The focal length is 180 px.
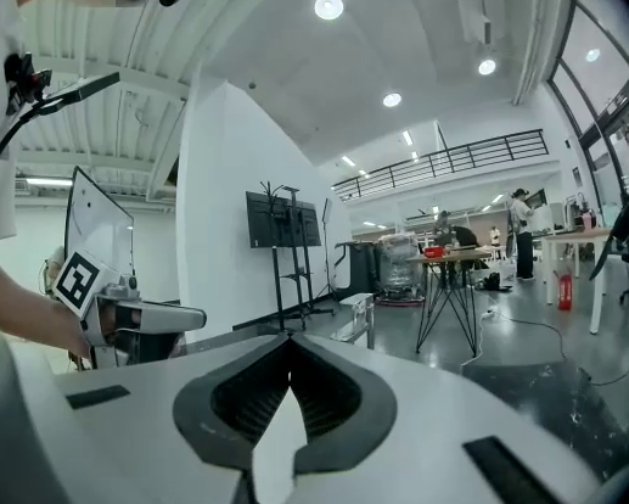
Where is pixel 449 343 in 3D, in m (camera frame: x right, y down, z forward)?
(1.017, 0.677, 1.160)

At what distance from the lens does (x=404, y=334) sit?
1.44 meters

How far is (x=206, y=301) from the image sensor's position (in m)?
0.86

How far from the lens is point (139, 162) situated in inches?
77.32

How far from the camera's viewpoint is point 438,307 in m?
1.81

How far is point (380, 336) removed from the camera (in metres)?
1.48

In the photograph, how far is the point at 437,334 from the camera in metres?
1.33

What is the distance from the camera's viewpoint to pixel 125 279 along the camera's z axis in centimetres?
15.9

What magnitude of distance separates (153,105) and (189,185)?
67.29 inches

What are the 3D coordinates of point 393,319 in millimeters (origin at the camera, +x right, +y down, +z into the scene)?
(801, 673, 1760)

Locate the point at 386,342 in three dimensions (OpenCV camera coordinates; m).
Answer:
(0.581, 0.715, 1.365)

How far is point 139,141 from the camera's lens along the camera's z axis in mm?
1640

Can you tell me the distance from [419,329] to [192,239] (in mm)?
1833

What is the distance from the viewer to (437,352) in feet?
3.62
